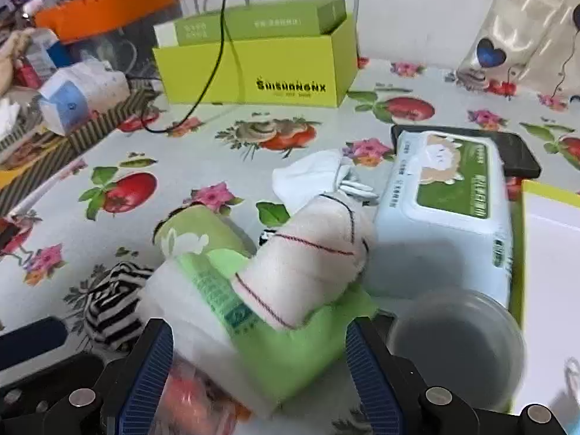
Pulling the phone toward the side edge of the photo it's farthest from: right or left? Left
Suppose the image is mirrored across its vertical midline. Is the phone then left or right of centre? Left
